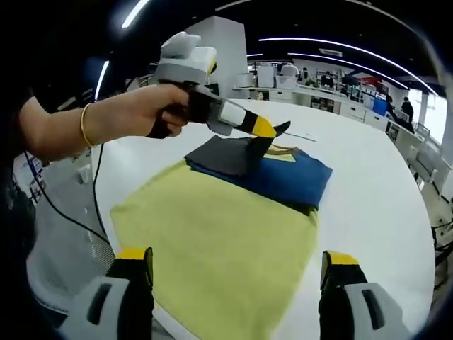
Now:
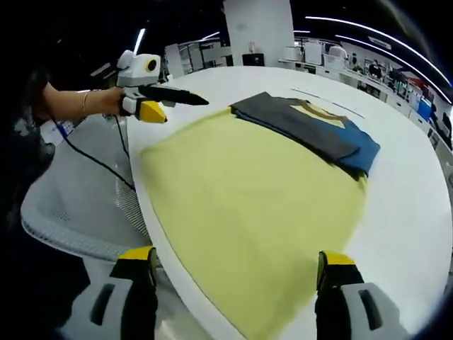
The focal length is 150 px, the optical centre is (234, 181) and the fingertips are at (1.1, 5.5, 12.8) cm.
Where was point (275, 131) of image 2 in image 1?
[227, 181]
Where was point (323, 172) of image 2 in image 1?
[275, 215]
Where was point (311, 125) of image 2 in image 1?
[261, 166]
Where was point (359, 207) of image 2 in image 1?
[311, 241]
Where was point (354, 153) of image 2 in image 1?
[304, 187]
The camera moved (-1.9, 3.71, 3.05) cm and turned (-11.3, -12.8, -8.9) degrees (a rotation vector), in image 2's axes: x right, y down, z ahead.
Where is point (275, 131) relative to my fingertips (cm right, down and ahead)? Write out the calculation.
Same point in image 1: (227, 181)
Lens distortion: too large to triangulate
Depth by eye ≈ 26.6 cm
Right of the camera ≈ 7.9 cm
Down from the camera ≈ -9.6 cm
From the fingertips = (right, down, depth) - fingertips = (7.9, -9.6, 26.6) - (1.1, 5.5, 12.8) = (6.8, -15.1, 13.8) cm
Between the fingers? no
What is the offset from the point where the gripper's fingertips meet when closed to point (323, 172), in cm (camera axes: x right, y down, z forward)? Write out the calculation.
Same point in image 1: (275, 215)
Lens distortion: too large to triangulate
Depth by eye ≈ 18.5 cm
Right of the camera ≈ 12.7 cm
Down from the camera ≈ -1.3 cm
From the fingertips = (right, down, depth) - fingertips = (12.7, -1.3, 18.5) - (1.1, 5.5, 12.8) = (11.6, -6.8, 5.7) cm
Between the fingers? no
